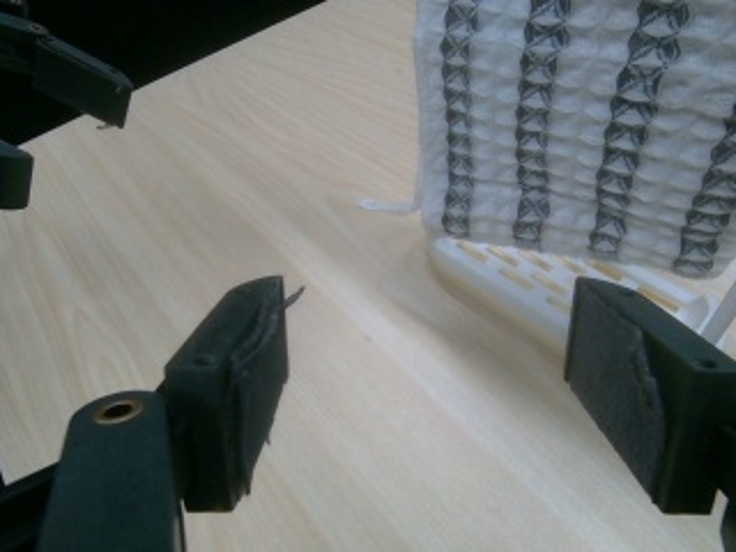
does the surface at x=63, y=371 exceed 20 in in distance from the camera

No

At what distance from the camera does the surface at x=304, y=256 appear in inches?

Approx. 12.9 in

Checking: how far is the surface at x=217, y=88 from my camera right now in inches?

Approx. 19.0 in

What's the z-distance of the surface at x=723, y=302 from the camera in inches?

Approx. 7.9 in

Looking at this photo, what's the depth of the surface at x=511, y=440 in inches?

Approx. 9.2 in

Which of the surface at x=134, y=33 and the surface at x=465, y=194 is at the greater distance from the camera?

The surface at x=134, y=33

